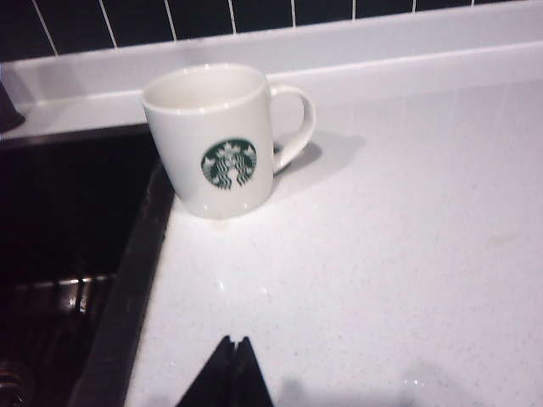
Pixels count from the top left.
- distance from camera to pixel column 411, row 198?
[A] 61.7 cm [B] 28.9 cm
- B
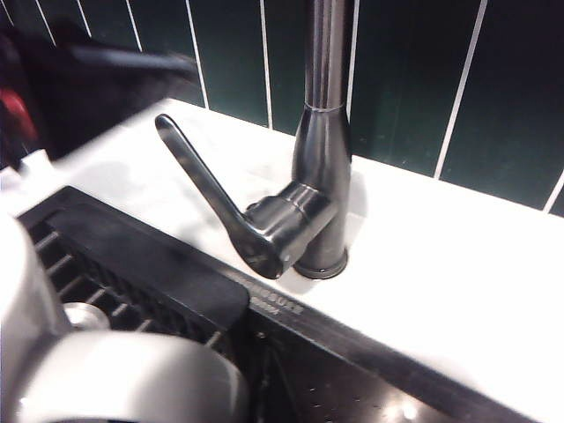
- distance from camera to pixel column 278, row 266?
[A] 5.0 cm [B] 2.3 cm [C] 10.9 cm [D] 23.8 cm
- D
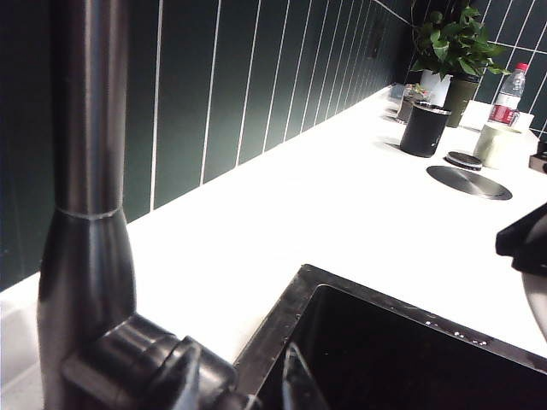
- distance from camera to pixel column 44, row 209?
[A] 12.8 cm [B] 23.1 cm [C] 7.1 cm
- B
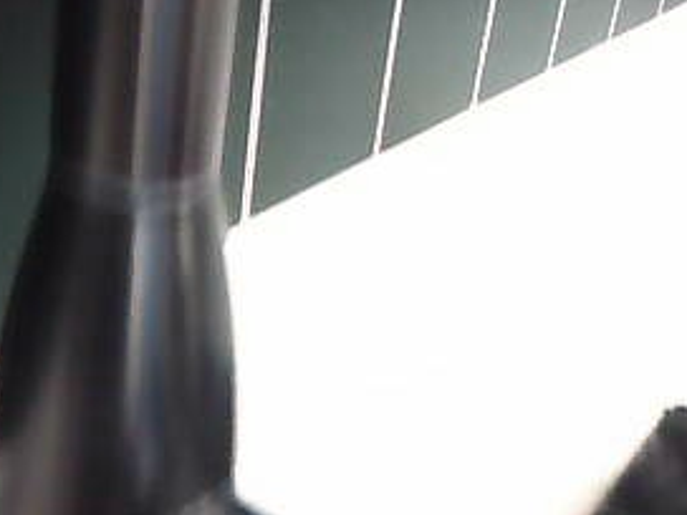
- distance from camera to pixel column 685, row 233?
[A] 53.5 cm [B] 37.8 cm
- A
